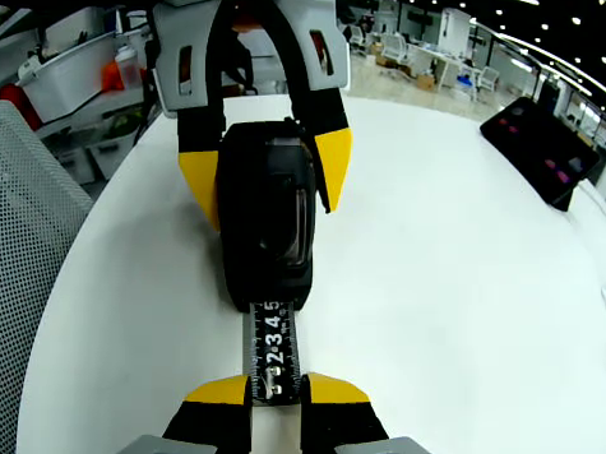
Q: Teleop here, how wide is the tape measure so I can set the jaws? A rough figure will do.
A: Side to side, the width of the tape measure is about 2 centimetres.
